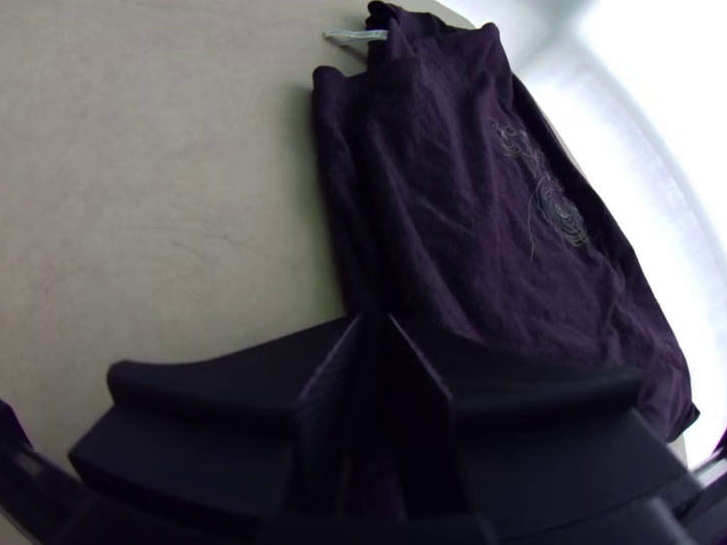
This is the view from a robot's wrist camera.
Query: farther from camera: the spot at pixel (257, 194) or the spot at pixel (479, 80)?
Result: Seen from the camera, of the spot at pixel (257, 194) and the spot at pixel (479, 80) the further one is the spot at pixel (479, 80).
Query: Quick one: depth of the spot at pixel (182, 175)? I need it in inches.
Result: The spot at pixel (182, 175) is at a depth of 4.6 inches.
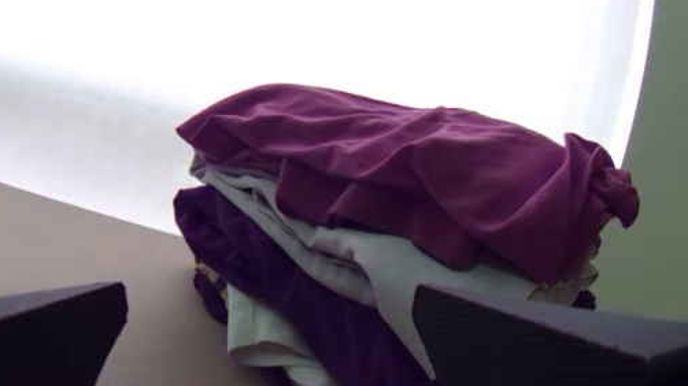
Query: farther from camera: the spot at pixel (509, 356) or the spot at pixel (546, 259)?
Result: Seen from the camera, of the spot at pixel (509, 356) and the spot at pixel (546, 259) the further one is the spot at pixel (546, 259).
Query: Quick one: depth of the spot at pixel (165, 88)? I need it in inches.
Result: The spot at pixel (165, 88) is at a depth of 23.4 inches.
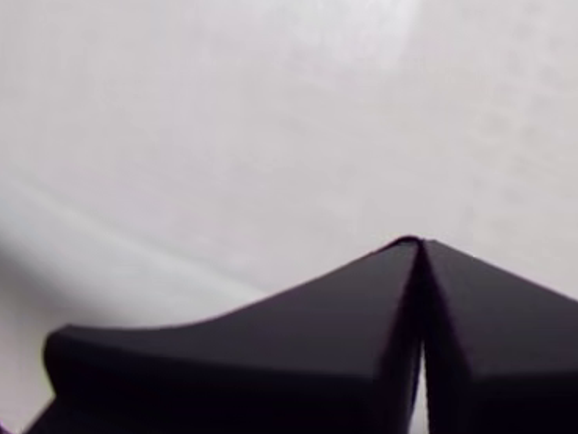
Query: farther from camera: the spot at pixel (193, 337) or the spot at pixel (517, 240)?
Result: Seen from the camera, of the spot at pixel (193, 337) and the spot at pixel (517, 240) the further one is the spot at pixel (517, 240).
Query: Quick one: depth of the spot at pixel (362, 301)? I need it in inches.
Result: The spot at pixel (362, 301) is at a depth of 2.7 inches.
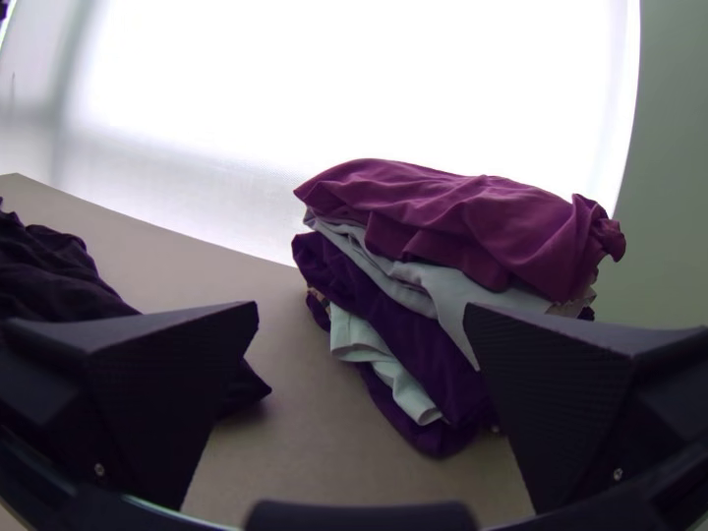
Query: farther from camera: the spot at pixel (343, 402) or the spot at pixel (129, 83)?
Result: Seen from the camera, of the spot at pixel (343, 402) and the spot at pixel (129, 83) the further one is the spot at pixel (129, 83).
Query: Quick one: depth of the spot at pixel (352, 447)? I need it in inches.
Result: The spot at pixel (352, 447) is at a depth of 9.4 inches.
